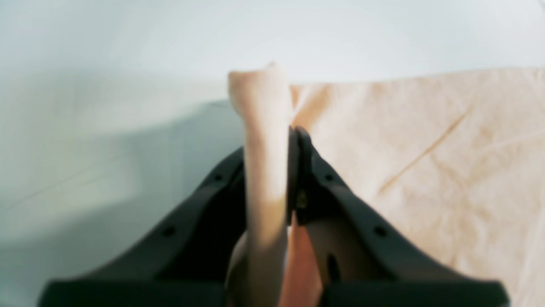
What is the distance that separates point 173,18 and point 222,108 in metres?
0.069

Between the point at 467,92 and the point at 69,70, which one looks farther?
the point at 467,92

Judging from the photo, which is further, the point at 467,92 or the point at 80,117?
the point at 467,92

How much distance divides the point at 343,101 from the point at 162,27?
120 millimetres

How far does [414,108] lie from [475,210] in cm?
7.3

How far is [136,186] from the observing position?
0.368 ft

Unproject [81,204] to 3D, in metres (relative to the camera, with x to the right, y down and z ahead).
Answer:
(-0.092, 0.023, 0.107)

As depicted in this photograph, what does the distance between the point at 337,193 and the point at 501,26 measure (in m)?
0.220

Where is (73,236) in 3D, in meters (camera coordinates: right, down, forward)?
(-0.092, 0.036, 0.103)

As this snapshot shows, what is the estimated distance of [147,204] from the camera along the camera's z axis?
110 mm

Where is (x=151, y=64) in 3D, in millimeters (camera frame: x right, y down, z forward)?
(-72, -52, 132)

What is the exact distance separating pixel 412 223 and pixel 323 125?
0.255 feet

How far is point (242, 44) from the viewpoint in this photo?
0.471 feet

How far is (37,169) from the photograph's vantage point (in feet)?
0.357

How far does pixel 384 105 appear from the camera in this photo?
0.151 meters

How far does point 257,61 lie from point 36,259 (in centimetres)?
14.6

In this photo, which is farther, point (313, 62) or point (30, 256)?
point (313, 62)

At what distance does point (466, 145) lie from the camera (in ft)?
0.497

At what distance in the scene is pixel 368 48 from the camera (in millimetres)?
155

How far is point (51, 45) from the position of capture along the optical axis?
5.02 inches

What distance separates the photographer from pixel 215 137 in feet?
0.408
